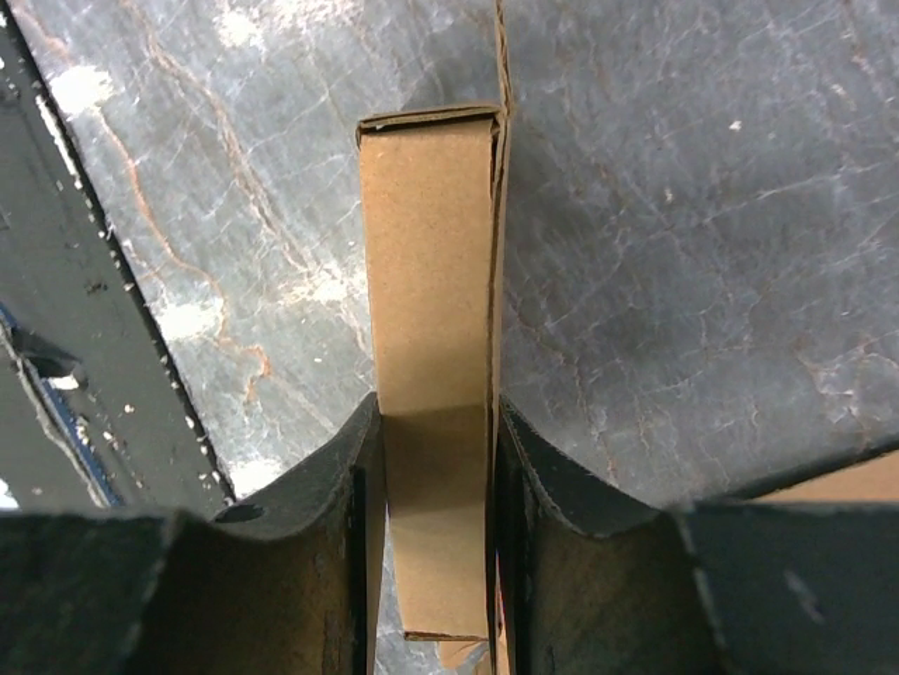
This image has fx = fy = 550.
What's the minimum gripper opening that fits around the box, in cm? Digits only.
2.6

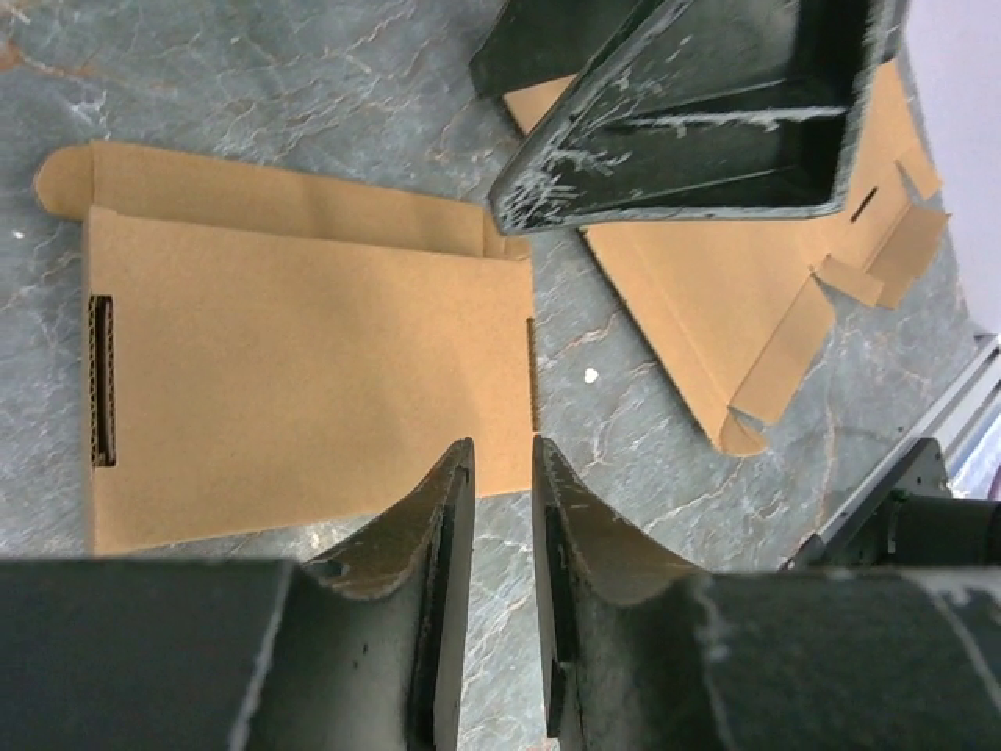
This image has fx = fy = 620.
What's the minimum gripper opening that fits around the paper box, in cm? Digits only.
13.1

